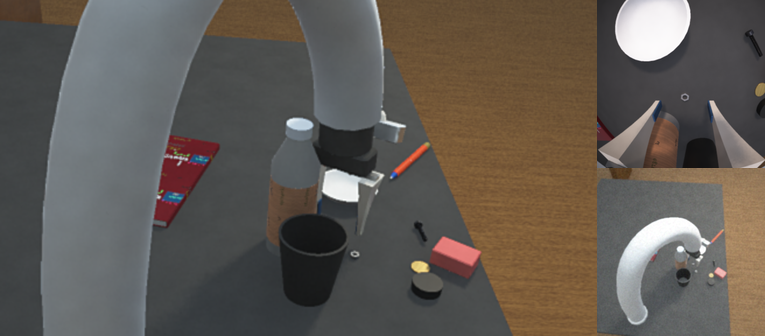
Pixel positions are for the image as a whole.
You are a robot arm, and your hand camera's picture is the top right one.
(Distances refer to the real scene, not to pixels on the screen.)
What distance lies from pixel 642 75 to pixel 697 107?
8.7 centimetres

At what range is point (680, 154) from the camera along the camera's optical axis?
18.8 cm

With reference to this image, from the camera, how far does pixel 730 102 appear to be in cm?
13.2

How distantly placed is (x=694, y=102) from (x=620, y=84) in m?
0.113

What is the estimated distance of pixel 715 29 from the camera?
99 millimetres

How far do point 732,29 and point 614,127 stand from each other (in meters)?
0.275

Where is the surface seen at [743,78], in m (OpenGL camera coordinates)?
(0.082, 0.007, -0.117)

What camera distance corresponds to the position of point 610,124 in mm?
176

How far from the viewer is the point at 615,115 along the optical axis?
0.162 metres

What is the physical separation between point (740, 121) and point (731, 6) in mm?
175

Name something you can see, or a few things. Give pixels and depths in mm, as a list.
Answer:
- bolt [754,41]: 92 mm
- coin [760,89]: 118 mm
- bottle [663,147]: 92 mm
- cup [700,160]: 114 mm
- bowl [652,22]: 99 mm
- nut [684,98]: 132 mm

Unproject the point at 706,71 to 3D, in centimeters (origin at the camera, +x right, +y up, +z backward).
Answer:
(3.1, 1.5, -11.9)

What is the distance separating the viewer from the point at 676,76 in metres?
0.124

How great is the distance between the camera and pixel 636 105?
14.6 cm

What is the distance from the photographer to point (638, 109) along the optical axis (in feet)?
0.488
